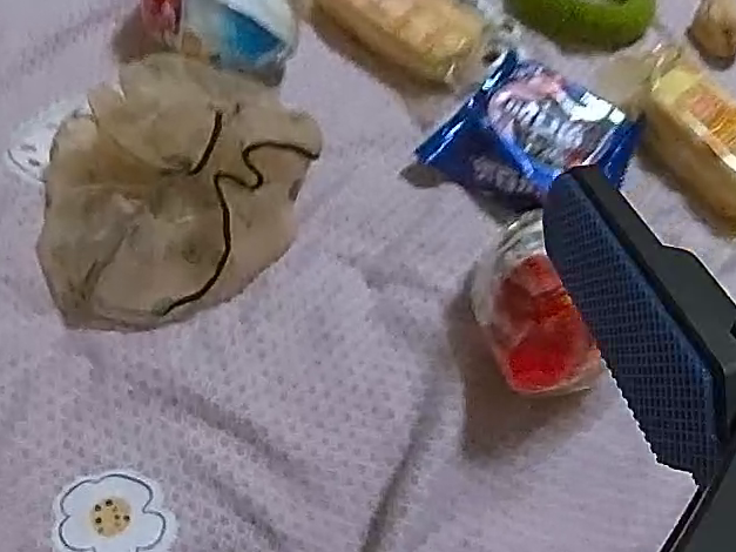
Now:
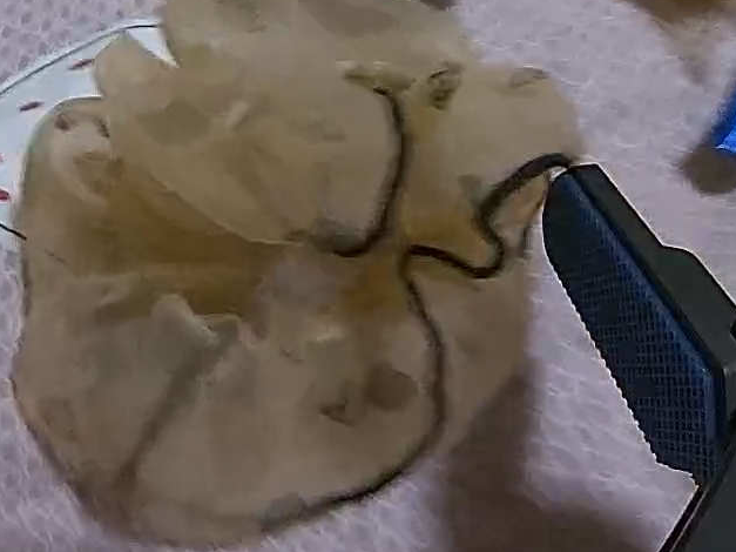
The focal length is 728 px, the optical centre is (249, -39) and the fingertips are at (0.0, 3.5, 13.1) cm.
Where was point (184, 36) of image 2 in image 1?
[129, 84]
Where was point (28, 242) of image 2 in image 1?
[54, 172]
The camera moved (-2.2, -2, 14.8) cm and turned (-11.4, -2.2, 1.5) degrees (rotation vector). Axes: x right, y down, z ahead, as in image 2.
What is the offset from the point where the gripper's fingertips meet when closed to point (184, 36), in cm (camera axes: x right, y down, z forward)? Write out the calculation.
In image 1: (129, 84)
Lens distortion: small
Corrected for the turn = (129, 84) rotated by (11.4, 2.2, -1.5) degrees = (160, -60)
Shift in y = -60 - 36 = -96 px
Pixels from centre = -60 - (-39) = -21 px
Depth = (focal length * move down - pixels from centre * move ahead) / shift = (728 * (-2) - (-21) * 14.8) / (-96) = (-1456 - (-310.8)) / (-96) = -1145.2 / (-96) = 11.9 cm
Right of the camera = (x - centre x) * depth / focal length = (184 - 249) * 11.9 / 728 = -1.1 cm
Down from the camera = (y - centre y) * depth / focal length = (36 - (-39)) * 11.9 / 728 = 1.2 cm
Offset = (right, down, depth) - fingertips = (-1.1, 1.2, 11.9) - (0.0, 3.5, 13.1) = (-1.1, -2.3, -1.2) cm
Between the fingers? no
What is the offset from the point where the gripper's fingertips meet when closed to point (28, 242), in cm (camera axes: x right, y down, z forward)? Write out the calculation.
In image 1: (54, 172)
Lens distortion: large, but it has little effect on this depth
Corrected for the turn = (54, 172) rotated by (11.4, 2.2, -1.5) degrees = (94, 25)
Shift in y = 25 - 242 = -217 px
Pixels from centre = 25 - (-39) = 64 px
Depth = (focal length * move down - pixels from centre * move ahead) / shift = (728 * (-2) - 64 * 14.8) / (-217) = (-1456 - 947.2) / (-217) = -2403.2 / (-217) = 11.1 cm
Right of the camera: about -3.7 cm
Down from the camera: about 4.7 cm
Offset = (right, down, depth) - fingertips = (-3.7, 4.7, 11.1) - (0.0, 3.5, 13.1) = (-3.7, 1.2, -2.0) cm
Between the fingers? maybe
